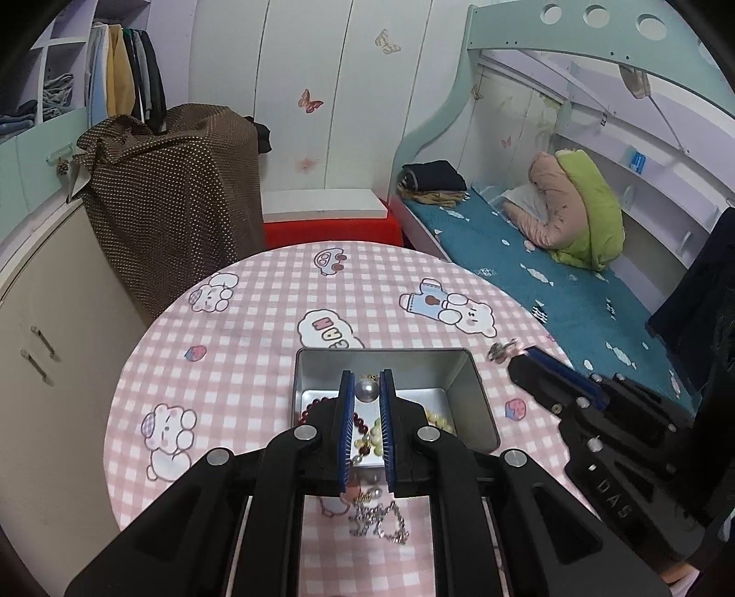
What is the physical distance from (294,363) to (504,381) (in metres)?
0.24

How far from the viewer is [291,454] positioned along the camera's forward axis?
69 millimetres

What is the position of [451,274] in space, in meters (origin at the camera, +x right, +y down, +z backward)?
(0.130, -0.053, -0.437)

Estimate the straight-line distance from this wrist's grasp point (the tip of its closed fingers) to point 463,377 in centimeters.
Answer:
14.1

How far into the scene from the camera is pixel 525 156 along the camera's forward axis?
156.2cm

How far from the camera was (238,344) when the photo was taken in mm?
290

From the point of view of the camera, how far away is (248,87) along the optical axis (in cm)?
97.8

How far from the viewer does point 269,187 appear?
139.5cm

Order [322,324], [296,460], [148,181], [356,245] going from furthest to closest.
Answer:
[148,181]
[356,245]
[322,324]
[296,460]

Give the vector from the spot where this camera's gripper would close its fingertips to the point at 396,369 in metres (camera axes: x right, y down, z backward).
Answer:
(0.024, 0.019, -0.114)

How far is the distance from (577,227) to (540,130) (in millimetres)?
944

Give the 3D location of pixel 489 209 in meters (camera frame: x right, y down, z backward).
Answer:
(0.707, -0.584, -1.503)

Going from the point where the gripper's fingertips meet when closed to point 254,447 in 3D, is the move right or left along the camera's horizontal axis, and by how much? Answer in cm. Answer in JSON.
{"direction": "left", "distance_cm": 10.0}

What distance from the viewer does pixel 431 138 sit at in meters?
1.39

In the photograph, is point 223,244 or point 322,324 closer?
point 322,324

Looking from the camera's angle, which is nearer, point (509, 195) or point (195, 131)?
point (195, 131)

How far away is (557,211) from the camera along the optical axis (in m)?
1.13

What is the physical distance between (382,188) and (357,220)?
426mm

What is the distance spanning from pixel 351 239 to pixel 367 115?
0.69m

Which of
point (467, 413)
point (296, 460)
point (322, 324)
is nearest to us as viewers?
point (296, 460)

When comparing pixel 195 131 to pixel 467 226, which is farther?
pixel 467 226

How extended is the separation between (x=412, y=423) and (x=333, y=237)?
4.269ft

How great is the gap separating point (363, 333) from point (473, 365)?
14.1cm

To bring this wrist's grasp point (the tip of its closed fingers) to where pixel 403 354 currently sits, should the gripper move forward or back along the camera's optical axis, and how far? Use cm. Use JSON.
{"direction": "forward", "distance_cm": 9.9}

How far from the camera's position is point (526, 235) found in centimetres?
131.1

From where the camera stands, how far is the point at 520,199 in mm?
1334

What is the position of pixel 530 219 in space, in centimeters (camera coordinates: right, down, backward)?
(85.6, -47.0, -128.1)
